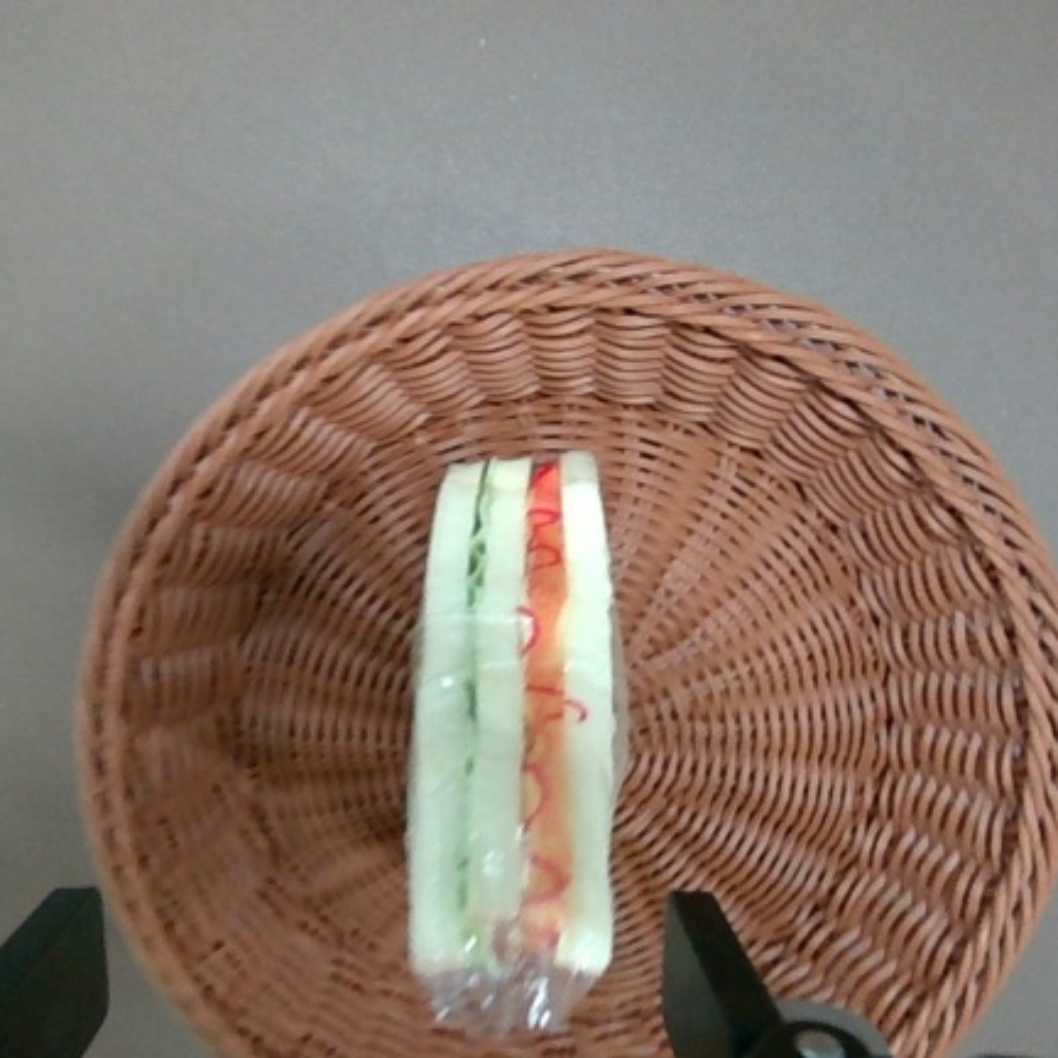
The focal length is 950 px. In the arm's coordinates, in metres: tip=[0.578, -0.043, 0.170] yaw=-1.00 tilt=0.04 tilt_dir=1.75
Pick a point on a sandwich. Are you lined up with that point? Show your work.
Sandwich: at (517, 738)
Going straight down, the gripper lands at: (420, 780)
Gap right in the image ≈ 0.024 m
Gap up in the image ≈ 0.010 m
Image right, in the arm's axes = (cos(yaw), sin(yaw)) = (cos(-1.00), sin(-1.00)) = (0.540, -0.841)
Image up, in the arm's axes = (-sin(yaw), cos(yaw)) = (0.841, 0.540)
Move = gap right · image right + gap up · image up = 0.024 · (0.540, -0.841) + 0.010 · (0.841, 0.540) = (0.021, -0.015) m
Goal = tip + move = (0.578, -0.043) + (0.021, -0.015) = (0.599, -0.058) m
Distance to move = √(0.021² + (-0.015)²) = 0.026 m
Lined up (within 0.02 m)? 0.026 ≥ 0.02, so no
